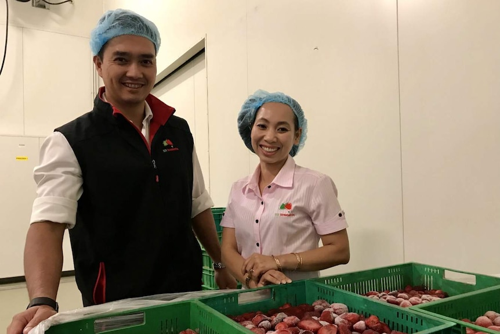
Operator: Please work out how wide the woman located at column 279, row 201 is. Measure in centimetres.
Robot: Around 34.4 centimetres.
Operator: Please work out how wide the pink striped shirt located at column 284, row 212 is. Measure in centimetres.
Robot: Around 38.9 centimetres.
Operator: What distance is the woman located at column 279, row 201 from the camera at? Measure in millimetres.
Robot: Around 1751 millimetres.
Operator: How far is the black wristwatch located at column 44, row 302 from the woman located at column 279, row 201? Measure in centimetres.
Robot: Around 74.7 centimetres.
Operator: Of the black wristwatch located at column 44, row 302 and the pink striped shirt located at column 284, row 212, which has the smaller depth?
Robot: The black wristwatch.
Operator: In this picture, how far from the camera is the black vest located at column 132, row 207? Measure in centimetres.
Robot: Around 165.7 centimetres.
